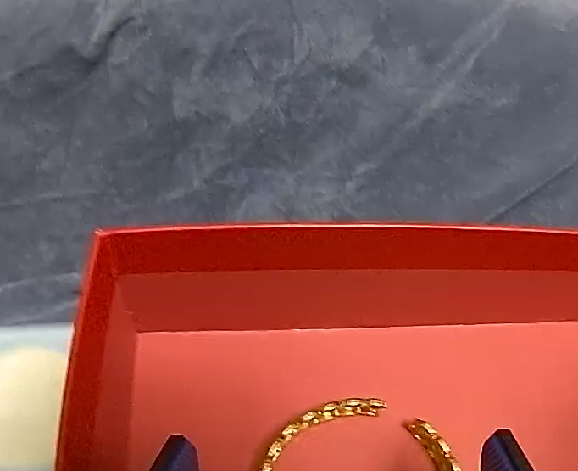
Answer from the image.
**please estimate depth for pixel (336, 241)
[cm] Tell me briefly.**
Measured from the camera, pixel (336, 241) is 15.0 cm away.

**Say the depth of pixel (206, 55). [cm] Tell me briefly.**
The camera sees pixel (206, 55) at a depth of 51.8 cm.

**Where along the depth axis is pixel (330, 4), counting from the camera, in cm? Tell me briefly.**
The camera is separated from pixel (330, 4) by 49.6 cm.

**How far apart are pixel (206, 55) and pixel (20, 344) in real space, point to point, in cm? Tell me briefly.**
Between pixel (206, 55) and pixel (20, 344), the distance is 41.1 cm.

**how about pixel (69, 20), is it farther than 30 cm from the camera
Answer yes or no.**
yes

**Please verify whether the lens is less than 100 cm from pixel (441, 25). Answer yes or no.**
yes

